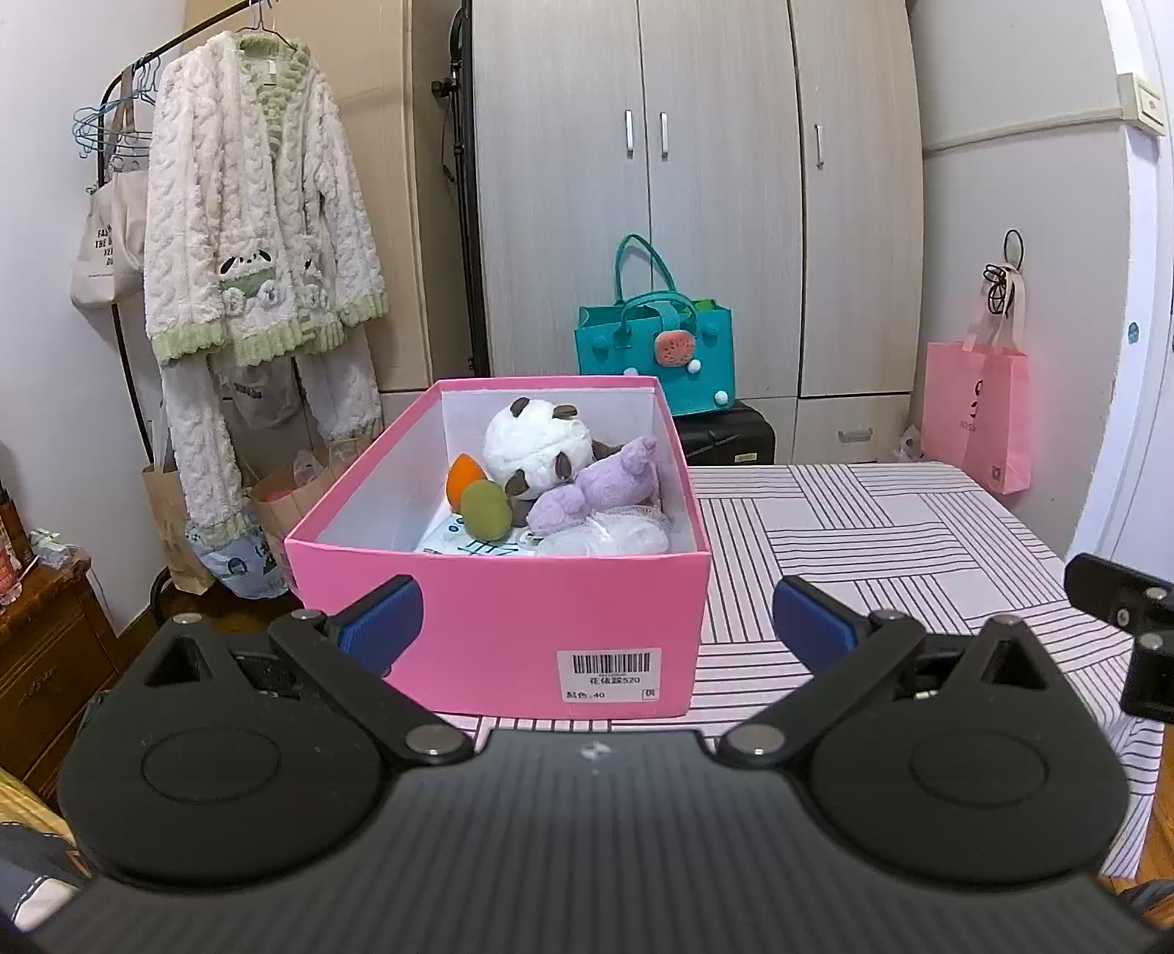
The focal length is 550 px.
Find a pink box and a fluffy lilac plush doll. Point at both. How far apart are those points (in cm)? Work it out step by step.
Pink box: at (499, 617), depth ≈ 24.1 cm
Fluffy lilac plush doll: at (621, 478), depth ≈ 38.2 cm
Difference in the image plane ≈ 8.5 cm
Depth difference = 38.2 - 24.1 = 14.1 cm
Straight-line distance = sqrt(difference in the image plane^2 + depth difference^2) = sqrt(8.5^2 + 14.1^2) = 16.5 cm
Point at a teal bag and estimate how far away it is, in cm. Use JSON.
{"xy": [617, 336], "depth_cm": 96.8}
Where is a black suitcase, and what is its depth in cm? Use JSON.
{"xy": [723, 439], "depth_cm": 101.7}
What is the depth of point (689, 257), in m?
1.10
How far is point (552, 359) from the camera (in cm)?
116.2
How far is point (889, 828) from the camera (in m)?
0.04
